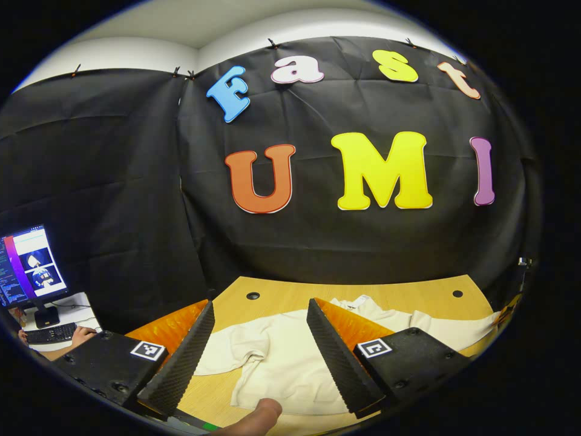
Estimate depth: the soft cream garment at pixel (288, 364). 13.5 in, roughly.
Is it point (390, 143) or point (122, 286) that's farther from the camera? Point (122, 286) is further.
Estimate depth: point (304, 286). Somewhere near 28.5 in.
